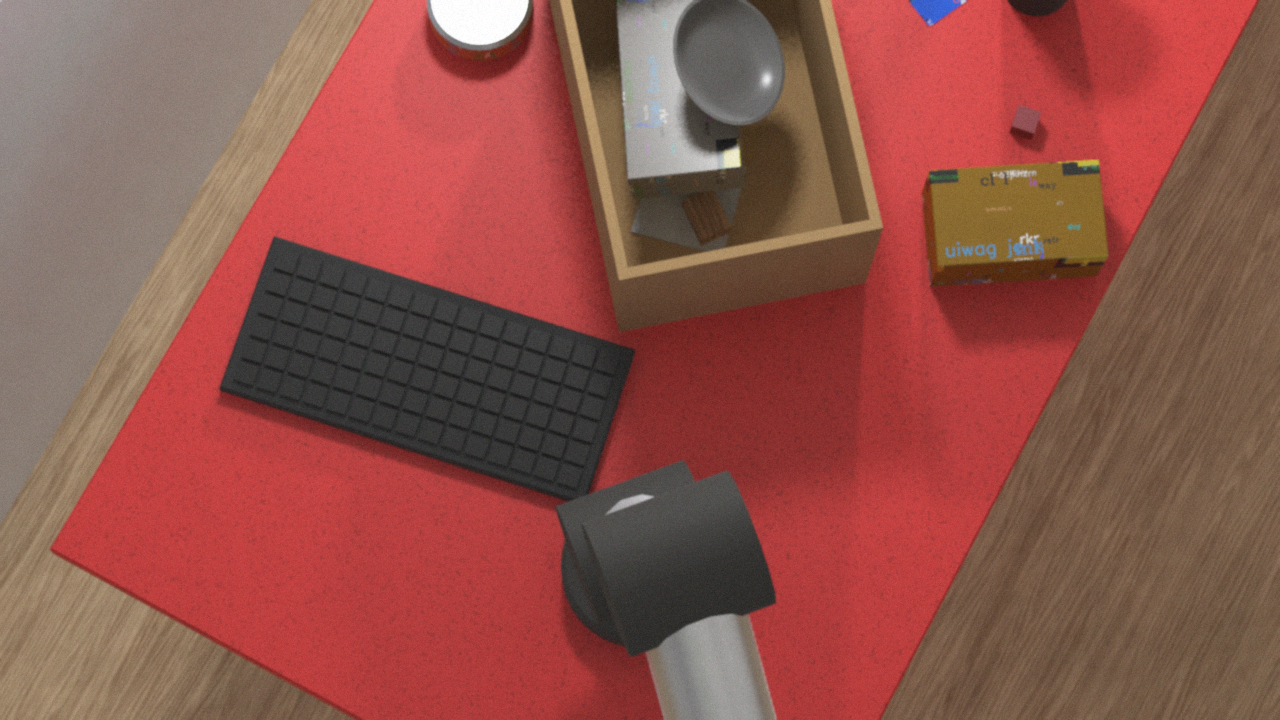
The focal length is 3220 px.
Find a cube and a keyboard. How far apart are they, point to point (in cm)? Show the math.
Cube: pixel (1025, 122), depth ≈ 256.9 cm
Keyboard: pixel (428, 370), depth ≈ 252.4 cm
Gap in the image plane ≈ 51.2 cm
Depth gap = 256.9 - 252.4 = 4.5 cm
Total distance = √(gap in the image plane² + depth gap²) = √(51.2² + 4.5²) = 51.4 cm
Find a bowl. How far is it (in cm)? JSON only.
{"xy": [729, 60], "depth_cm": 249.8}
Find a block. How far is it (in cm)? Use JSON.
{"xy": [706, 216], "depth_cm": 254.6}
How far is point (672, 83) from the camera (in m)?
2.508
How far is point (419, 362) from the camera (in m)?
2.525
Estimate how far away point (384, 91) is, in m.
2.591
